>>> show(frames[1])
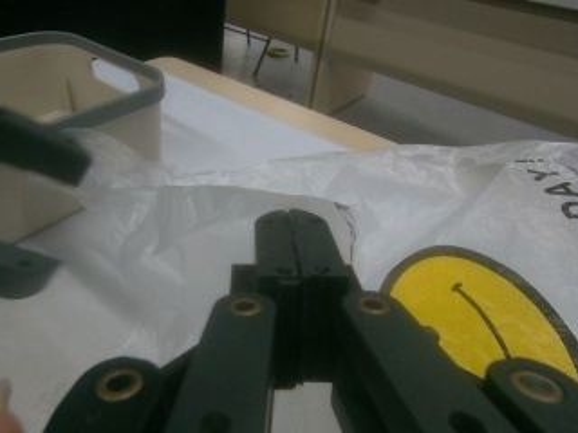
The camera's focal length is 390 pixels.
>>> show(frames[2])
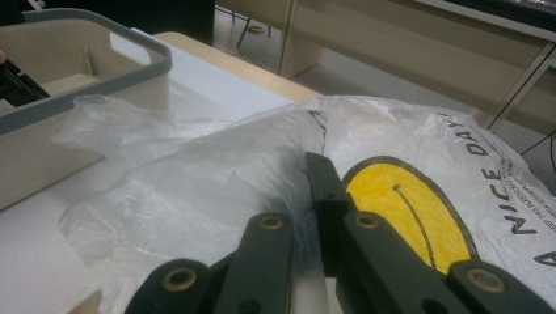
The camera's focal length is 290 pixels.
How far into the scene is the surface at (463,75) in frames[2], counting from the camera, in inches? Estimated at 51.7 in.
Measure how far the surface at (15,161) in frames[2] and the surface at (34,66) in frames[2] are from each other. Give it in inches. roughly 8.0 in
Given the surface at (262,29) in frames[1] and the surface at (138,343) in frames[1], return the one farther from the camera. My answer is the surface at (262,29) in frames[1].
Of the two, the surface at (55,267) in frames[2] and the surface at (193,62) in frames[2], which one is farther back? The surface at (193,62) in frames[2], by depth.
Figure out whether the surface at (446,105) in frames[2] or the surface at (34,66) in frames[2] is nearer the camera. The surface at (34,66) in frames[2] is nearer.
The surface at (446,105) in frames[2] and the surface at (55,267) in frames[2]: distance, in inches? 92.7 in or so.
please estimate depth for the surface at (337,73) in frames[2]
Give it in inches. Roughly 85.0 in.
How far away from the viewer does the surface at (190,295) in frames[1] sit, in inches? Roughly 10.6 in from the viewpoint.
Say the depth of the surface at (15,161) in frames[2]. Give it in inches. 9.0 in or so.
